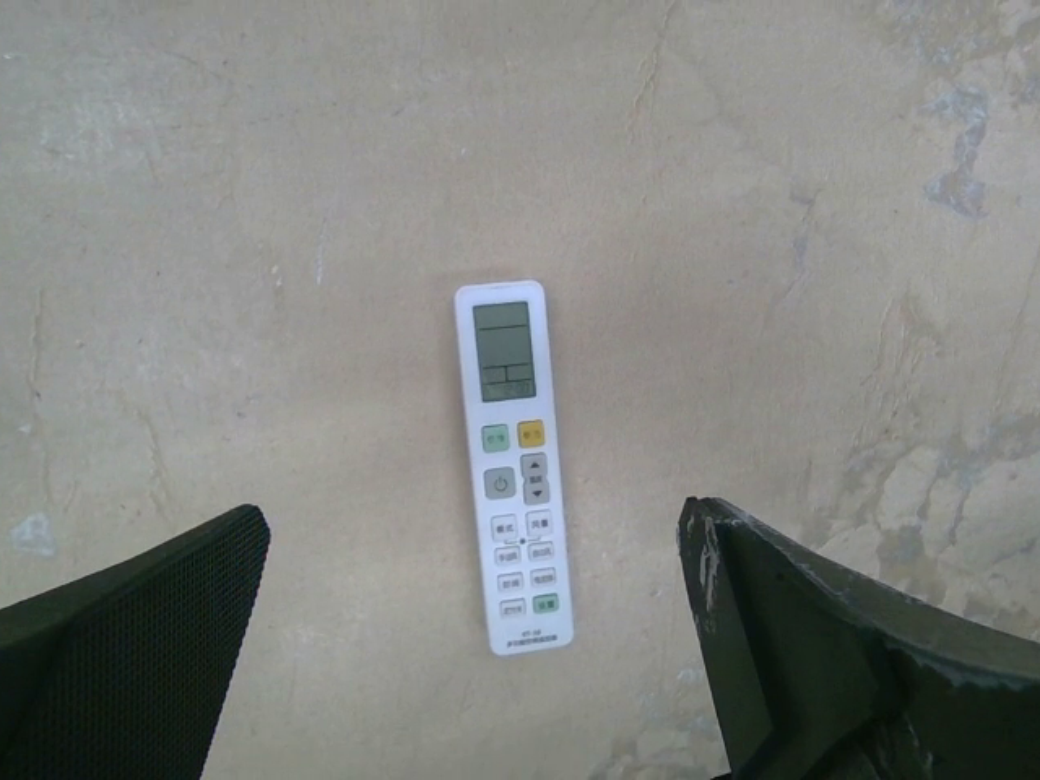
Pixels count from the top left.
Give an estimate of the overall length of the slim white remote control at pixel (501, 309). Report lengths in meters. Leave out the unit. 0.147
the slim white remote control at pixel (501, 309) broader than 0.06 m no
Find the distance between the slim white remote control at pixel (501, 309) and the camera. Report lengths in meters. Leave out the unit. 0.269
